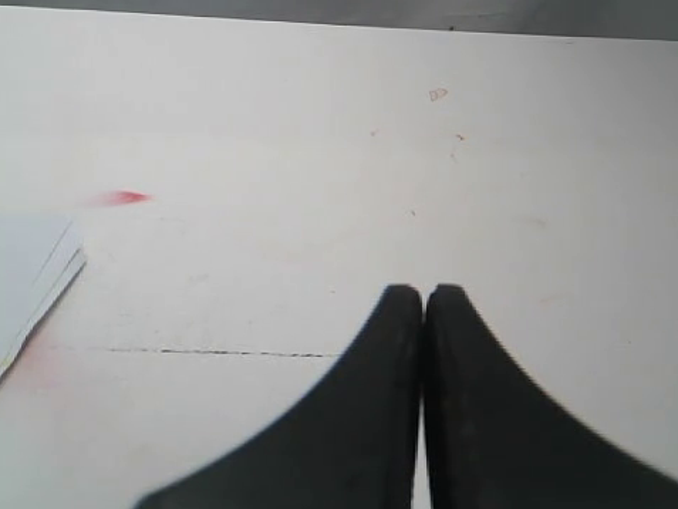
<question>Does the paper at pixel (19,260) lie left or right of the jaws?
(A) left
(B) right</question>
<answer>A</answer>
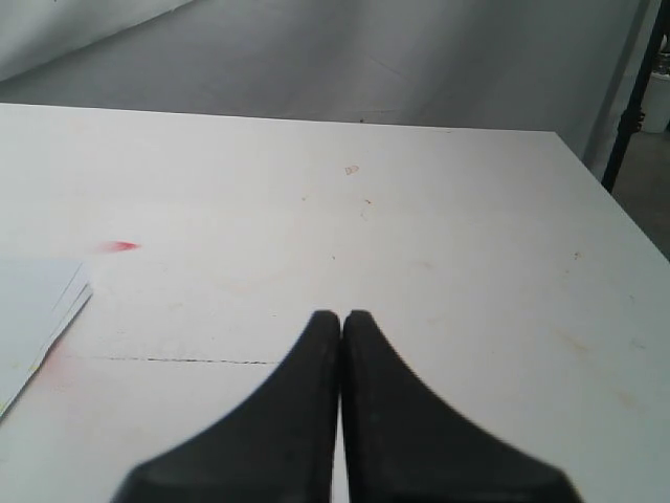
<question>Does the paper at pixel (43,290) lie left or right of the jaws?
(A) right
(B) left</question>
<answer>B</answer>
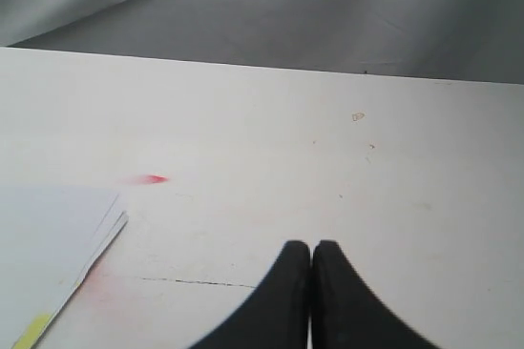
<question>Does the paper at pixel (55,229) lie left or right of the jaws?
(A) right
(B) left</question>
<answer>B</answer>
